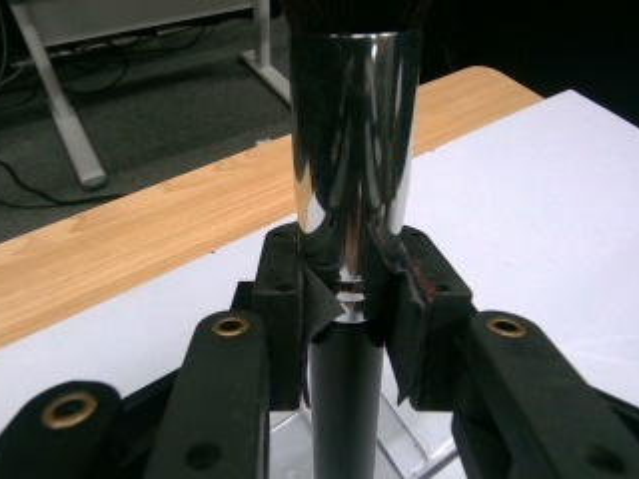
> Quick one: depth of the spot at pixel 252,254? Give it in inches. Round it. Digits only.
11
> Depth estimate for the spot at pixel 168,50, please. Give it in inches. Round it. Digits only.
68
> how far away is the makeup brush near 352,200 from the camera in this shot
Give it in inches. Round it. Digits only.
3
> From the camera's point of view, is the spot at pixel 186,46 more than 29 in away?
Yes.
> Is the spot at pixel 160,312 more than 20 in from where the picture was taken?
No.
> I need the actual distance from the makeup brush near 352,200 to the spot at pixel 186,46, not the on-screen one. Give it in inches. Round it. Digits only.
76
> Let me check the distance from the spot at pixel 488,330 to the spot at pixel 24,306. Give it in inches. Round it. Digits only.
11
> Which of the two, the spot at pixel 24,306 or the spot at pixel 32,210, is further from the camera?
spot at pixel 32,210
